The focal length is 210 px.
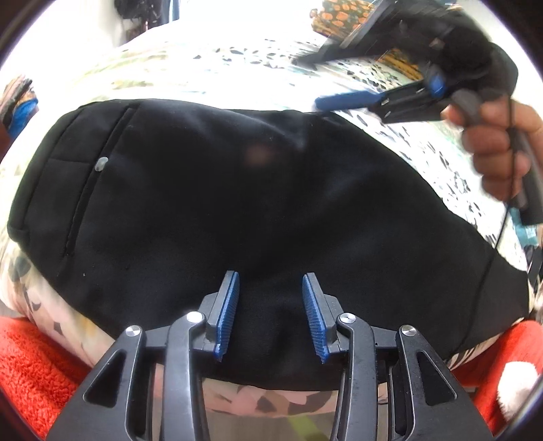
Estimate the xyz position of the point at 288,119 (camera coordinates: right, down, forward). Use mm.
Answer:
(18, -95, 172)

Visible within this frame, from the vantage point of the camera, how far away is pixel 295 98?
0.261m

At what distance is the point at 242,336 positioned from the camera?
10.5cm

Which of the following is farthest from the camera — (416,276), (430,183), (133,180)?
(430,183)

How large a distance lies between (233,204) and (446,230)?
0.726 feet

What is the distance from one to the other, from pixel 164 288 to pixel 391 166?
0.716 feet

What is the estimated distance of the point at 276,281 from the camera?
0.124 m

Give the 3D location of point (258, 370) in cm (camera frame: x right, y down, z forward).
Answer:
(-0.6, 8.3, 9.8)

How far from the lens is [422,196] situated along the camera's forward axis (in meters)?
0.176

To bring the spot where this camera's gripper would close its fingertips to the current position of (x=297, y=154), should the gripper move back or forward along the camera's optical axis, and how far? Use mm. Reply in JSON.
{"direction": "forward", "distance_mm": 25}

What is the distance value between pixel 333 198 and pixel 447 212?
0.549 feet

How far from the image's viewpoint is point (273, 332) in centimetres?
11.0

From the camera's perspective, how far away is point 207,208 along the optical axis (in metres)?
0.129

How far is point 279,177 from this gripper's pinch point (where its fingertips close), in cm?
7.0

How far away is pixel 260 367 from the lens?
99mm

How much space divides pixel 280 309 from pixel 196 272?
0.054 metres

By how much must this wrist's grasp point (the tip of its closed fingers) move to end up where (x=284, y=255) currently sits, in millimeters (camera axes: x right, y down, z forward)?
(10, -15, 1)

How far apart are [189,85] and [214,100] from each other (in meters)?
0.069

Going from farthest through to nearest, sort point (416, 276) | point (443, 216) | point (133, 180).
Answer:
point (443, 216)
point (416, 276)
point (133, 180)

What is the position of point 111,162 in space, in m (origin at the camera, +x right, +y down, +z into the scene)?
(-0.117, -0.046, 0.119)

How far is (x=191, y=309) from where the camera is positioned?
0.349 feet

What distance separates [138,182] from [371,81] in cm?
61.4

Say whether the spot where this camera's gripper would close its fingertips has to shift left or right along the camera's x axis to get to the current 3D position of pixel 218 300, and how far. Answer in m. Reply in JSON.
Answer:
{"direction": "left", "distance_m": 0.022}

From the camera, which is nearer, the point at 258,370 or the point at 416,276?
the point at 258,370

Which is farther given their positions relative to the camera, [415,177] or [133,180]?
[415,177]

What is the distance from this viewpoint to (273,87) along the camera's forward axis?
26.8 centimetres

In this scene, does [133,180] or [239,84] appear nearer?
[133,180]
